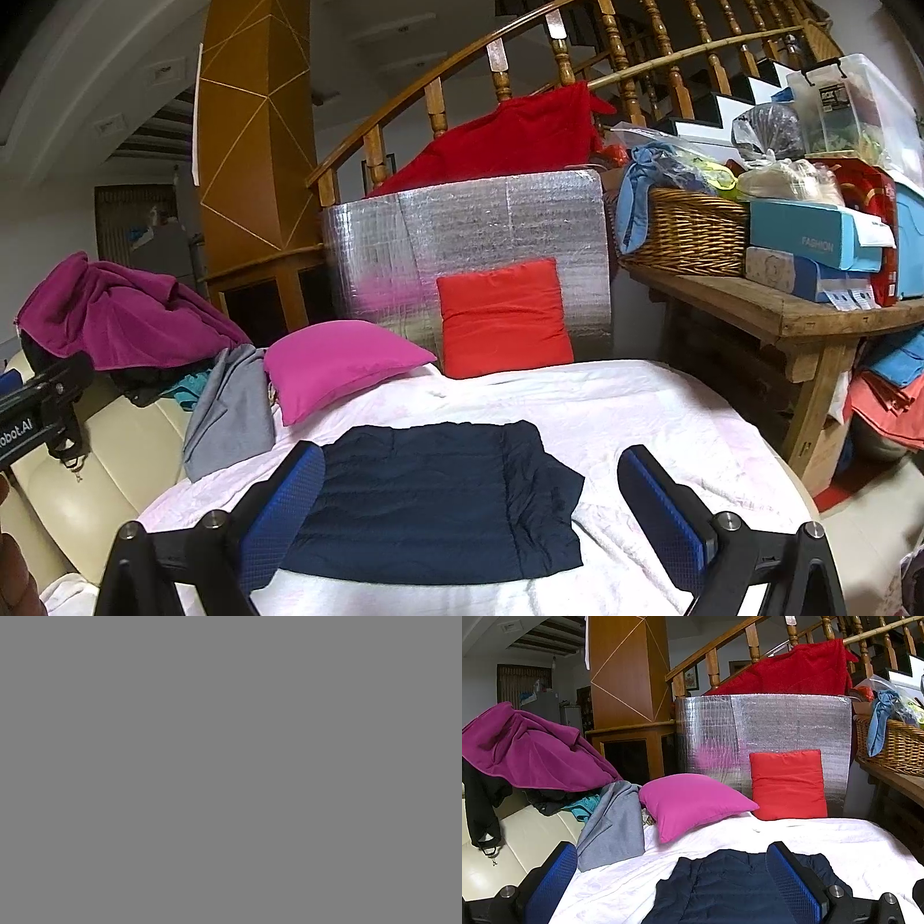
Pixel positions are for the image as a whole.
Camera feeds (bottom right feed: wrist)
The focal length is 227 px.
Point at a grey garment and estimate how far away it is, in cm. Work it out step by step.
Location: (614, 824)
Edges: (583, 828), (643, 823)
Apparent span = √((643 − 583)² + (828 − 823)²) = 60 px
Physical span ≈ 22.9 cm
Distance from the camera = focal length × physical span / apparent span = 227 × 22.9 / 60 = 86.6 cm
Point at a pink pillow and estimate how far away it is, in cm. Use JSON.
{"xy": [691, 801], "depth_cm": 79.8}
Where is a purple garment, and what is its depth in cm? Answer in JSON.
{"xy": [522, 751], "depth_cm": 63.3}
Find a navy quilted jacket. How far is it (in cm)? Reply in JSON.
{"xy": [725, 901], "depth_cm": 43.4}
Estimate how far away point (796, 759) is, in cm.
104.1
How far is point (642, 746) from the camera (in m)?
1.147
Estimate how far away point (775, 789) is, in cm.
101.4
